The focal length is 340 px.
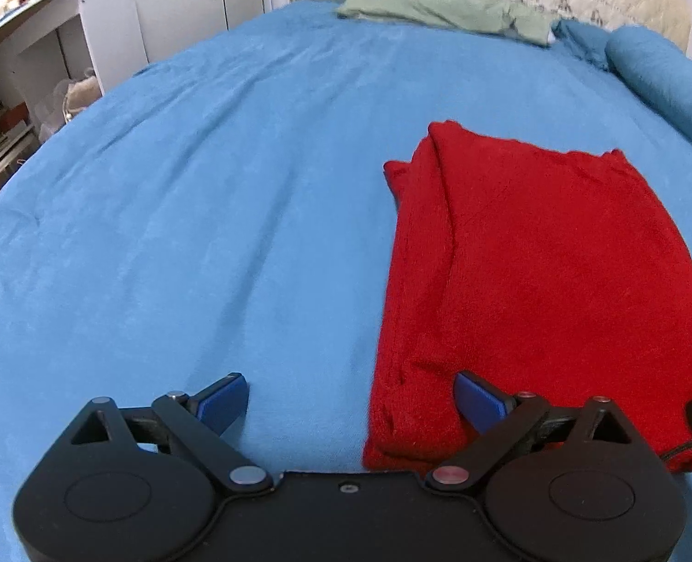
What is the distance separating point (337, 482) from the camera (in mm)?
59

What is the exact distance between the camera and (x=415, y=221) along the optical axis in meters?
0.179

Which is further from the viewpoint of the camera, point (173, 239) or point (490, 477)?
point (173, 239)

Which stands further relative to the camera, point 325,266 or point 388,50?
point 388,50

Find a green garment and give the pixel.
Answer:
(445, 9)

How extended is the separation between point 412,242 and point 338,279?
0.044 metres

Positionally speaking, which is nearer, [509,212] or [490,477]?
[490,477]

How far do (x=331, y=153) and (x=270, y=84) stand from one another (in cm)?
20.2

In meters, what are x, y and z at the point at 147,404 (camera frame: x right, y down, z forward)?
(-0.096, 0.058, 0.136)

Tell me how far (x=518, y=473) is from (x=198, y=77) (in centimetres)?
56.7

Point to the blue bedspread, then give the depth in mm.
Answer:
(191,209), 223 mm

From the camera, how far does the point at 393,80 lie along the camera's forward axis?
386mm

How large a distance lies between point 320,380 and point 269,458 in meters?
0.042

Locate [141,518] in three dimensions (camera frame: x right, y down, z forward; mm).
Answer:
(-36, 40, 40)

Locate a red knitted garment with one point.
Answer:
(528, 274)

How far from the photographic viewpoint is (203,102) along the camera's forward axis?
351 mm

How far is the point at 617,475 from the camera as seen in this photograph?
0.045 m

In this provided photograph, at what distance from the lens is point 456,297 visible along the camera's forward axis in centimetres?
14.2

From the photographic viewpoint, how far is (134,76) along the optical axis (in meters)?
0.445

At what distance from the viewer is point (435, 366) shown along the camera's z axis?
5.14 inches
